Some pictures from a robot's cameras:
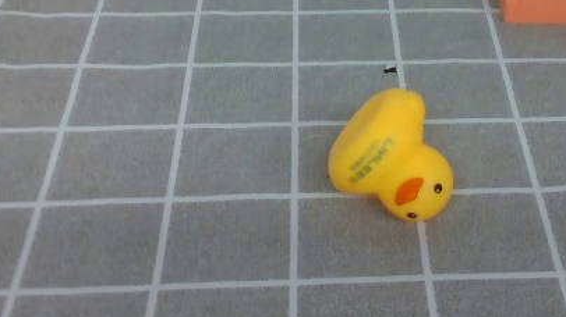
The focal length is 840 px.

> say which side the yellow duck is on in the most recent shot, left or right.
right
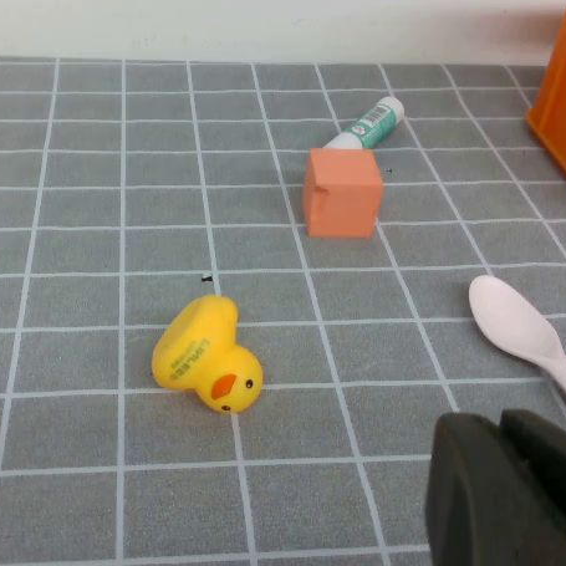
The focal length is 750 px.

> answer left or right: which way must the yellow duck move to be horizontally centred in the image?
right
